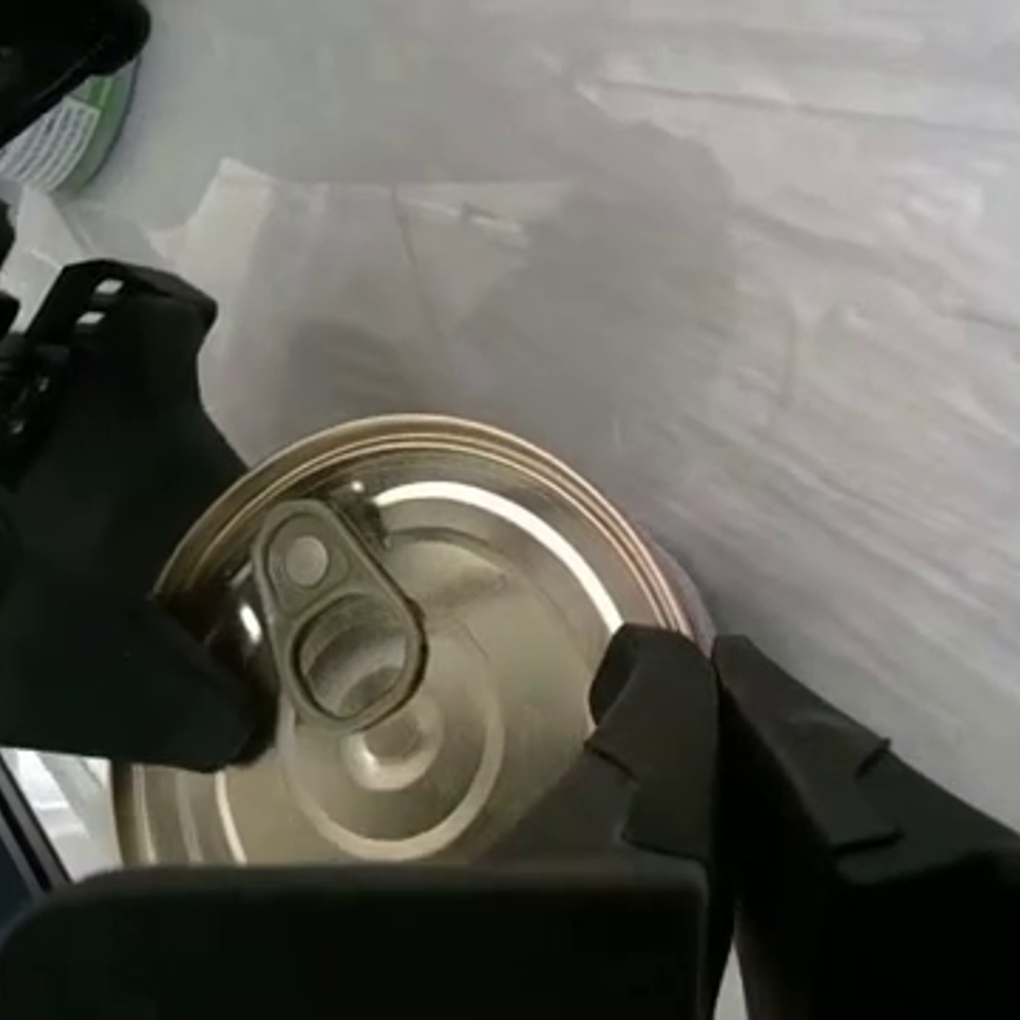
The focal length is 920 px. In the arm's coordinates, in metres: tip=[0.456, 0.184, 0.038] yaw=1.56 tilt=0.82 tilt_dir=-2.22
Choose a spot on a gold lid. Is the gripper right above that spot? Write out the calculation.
Gold lid: pixel (366, 641)
Going straight down, the gripper lands at: (834, 657)
Error right in the image ≈ -0.050 m
Error up in the image ≈ 0.001 m
Image right, in the arm's axes = (cos(yaw), sin(yaw)) = (cos(1.56), sin(1.56)) = (0.011, 1.000)
Image up, in the arm's axes = (-sin(yaw), cos(yaw)) = (-1.000, 0.011)
Move = error right × image right + error up × image up = -0.050 × (0.011, 1.000) + 0.001 × (-1.000, 0.011) = (-0.002, -0.050) m
New position = tip + move = (0.456, 0.184) + (-0.002, -0.050) = (0.454, 0.134) m
Length of the move = √((-0.002)² + (-0.050)²) = 0.050 m
Lined up (within 0.02 m)? 0.050 ≥ 0.02, so no
